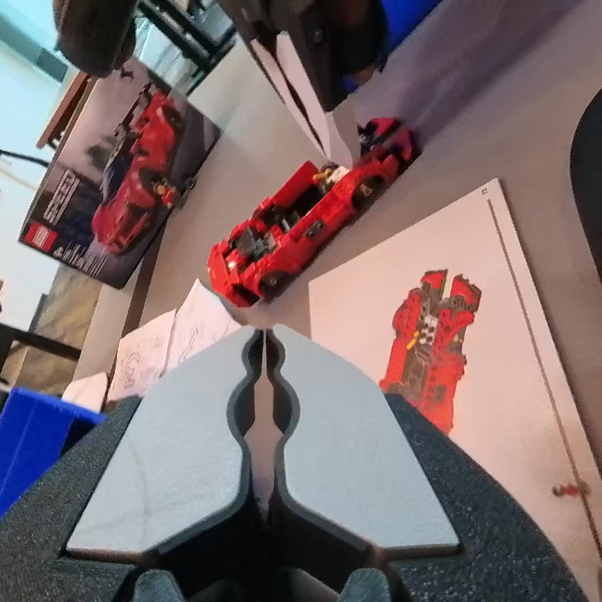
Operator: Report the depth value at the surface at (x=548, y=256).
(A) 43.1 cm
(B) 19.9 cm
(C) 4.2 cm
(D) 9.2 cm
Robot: (B)
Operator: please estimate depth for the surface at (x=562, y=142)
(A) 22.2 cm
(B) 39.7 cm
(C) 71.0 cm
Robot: (A)
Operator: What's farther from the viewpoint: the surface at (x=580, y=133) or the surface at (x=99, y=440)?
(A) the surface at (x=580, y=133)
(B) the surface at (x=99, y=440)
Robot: (A)
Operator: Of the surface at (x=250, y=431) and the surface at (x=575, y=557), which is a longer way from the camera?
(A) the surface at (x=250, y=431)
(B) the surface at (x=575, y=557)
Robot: (A)
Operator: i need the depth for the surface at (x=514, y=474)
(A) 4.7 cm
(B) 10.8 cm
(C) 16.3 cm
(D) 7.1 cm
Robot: (C)
